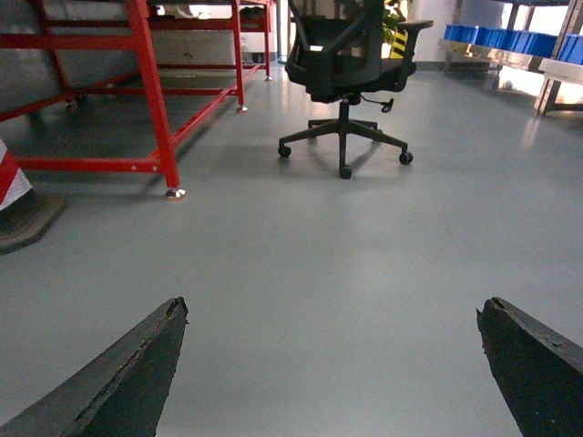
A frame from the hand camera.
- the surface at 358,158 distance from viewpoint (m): 1.839
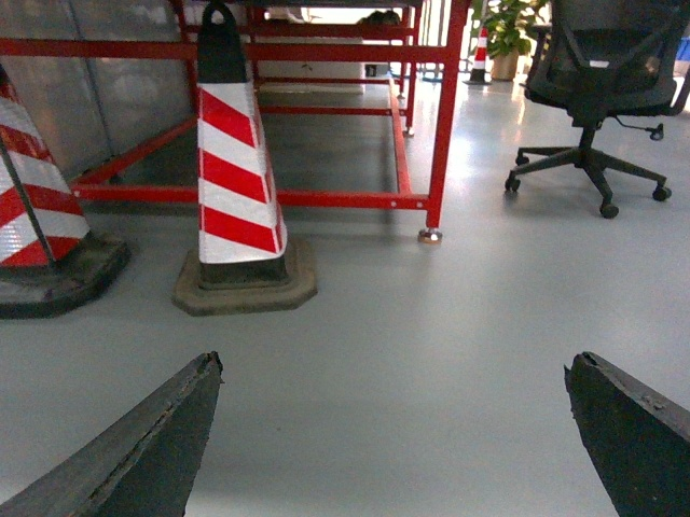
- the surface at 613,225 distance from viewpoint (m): 1.541
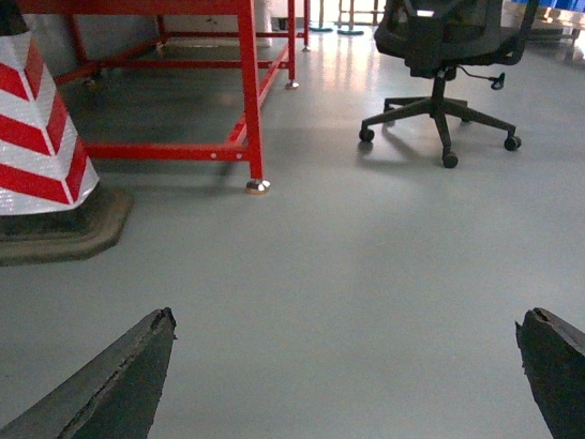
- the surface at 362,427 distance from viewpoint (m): 0.698
